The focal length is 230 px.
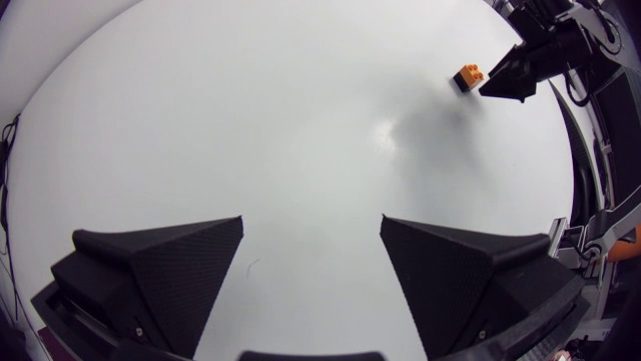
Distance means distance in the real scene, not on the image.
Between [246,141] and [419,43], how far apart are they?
1.063ft

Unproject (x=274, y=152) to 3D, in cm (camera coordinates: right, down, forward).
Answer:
(-3.7, -1.1, 23.8)

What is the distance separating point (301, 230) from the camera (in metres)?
0.219

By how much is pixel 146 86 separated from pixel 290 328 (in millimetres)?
348

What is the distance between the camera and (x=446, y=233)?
67mm

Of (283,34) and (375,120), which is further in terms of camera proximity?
(283,34)

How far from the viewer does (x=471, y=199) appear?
0.823 feet

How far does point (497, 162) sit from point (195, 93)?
1.483 feet

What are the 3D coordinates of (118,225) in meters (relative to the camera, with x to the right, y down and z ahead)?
(-0.228, 0.074, 0.192)

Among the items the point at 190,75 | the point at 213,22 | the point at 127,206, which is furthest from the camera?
the point at 213,22

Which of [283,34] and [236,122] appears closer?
[236,122]

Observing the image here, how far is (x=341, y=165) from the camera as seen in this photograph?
242 mm

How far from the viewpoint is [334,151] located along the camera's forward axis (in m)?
0.246

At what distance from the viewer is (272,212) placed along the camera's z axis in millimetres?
221

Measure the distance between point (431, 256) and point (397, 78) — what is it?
10.92 inches

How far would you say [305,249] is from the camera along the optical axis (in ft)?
0.703

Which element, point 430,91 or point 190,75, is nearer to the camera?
point 190,75

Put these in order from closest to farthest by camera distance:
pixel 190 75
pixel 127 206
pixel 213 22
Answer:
pixel 127 206, pixel 190 75, pixel 213 22

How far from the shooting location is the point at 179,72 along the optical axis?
0.253 metres

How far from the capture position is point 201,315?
0.210ft

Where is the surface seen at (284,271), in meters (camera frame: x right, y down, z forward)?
(-0.025, 0.106, 0.206)

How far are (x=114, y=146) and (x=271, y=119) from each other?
0.217 m

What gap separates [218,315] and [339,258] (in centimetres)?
14.2
